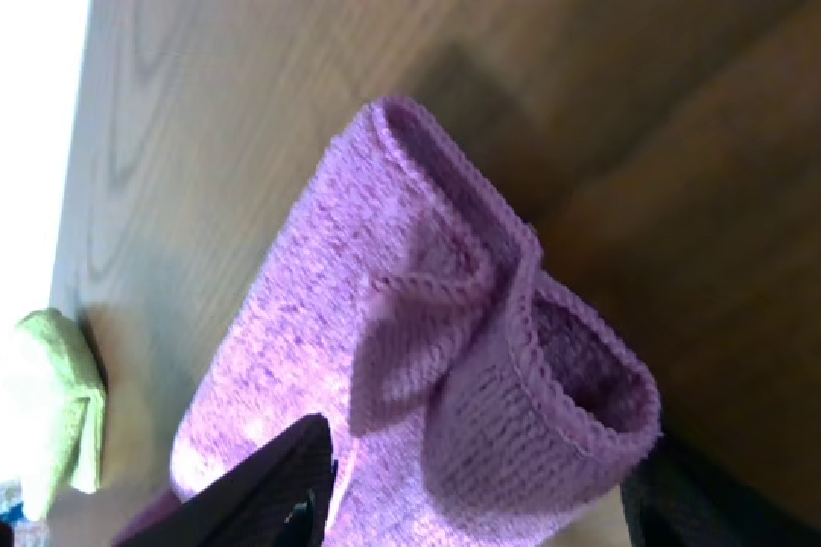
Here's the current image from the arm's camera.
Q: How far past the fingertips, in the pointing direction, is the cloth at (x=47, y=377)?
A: approx. 24 cm
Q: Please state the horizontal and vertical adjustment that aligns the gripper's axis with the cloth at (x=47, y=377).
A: left: 33 cm, then down: 16 cm
